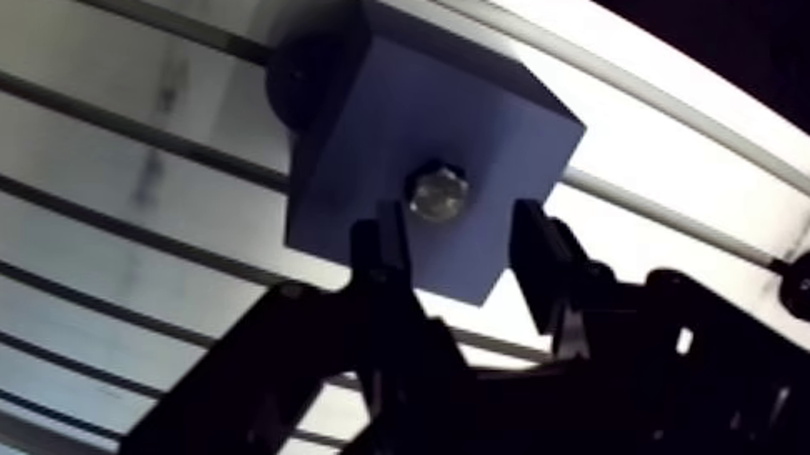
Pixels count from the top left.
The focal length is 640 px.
Question: In terms of distance to the camera, which is greater: the dark blue block at (394, 127) or the slotted table at (60, 60)? Format: JSON
Answer: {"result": "slotted table"}

Question: narrower than 0.045 m, the shiny bolt at (439, 190)? Format: JSON
Answer: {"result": true}

Question: I'd like the distance from the camera to the shiny bolt at (439, 190). (Unit: metres) Format: JSON
Answer: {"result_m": 0.194}

